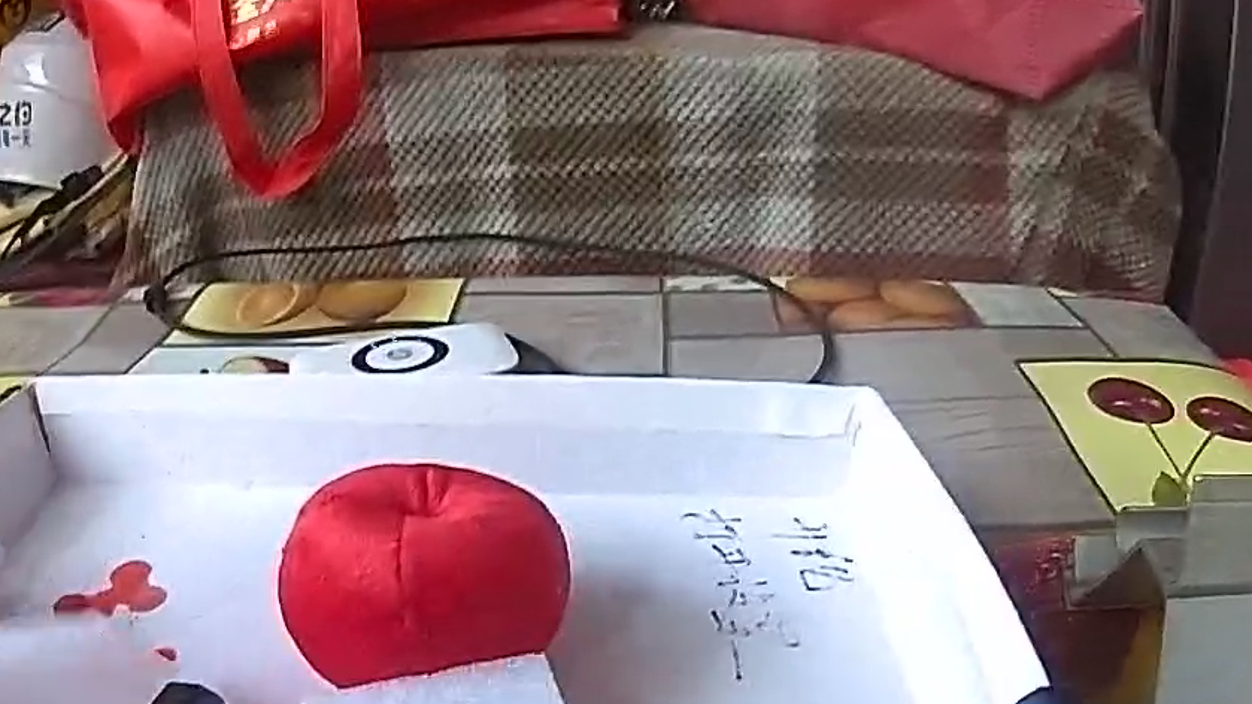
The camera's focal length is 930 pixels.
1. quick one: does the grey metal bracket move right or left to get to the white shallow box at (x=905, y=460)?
left
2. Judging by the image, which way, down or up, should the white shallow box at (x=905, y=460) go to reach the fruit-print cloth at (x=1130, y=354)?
up
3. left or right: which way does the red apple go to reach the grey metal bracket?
right
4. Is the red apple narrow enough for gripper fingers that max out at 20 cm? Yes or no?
yes
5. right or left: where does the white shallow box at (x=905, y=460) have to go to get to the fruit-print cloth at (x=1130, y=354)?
right
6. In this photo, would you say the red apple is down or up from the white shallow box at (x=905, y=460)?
down
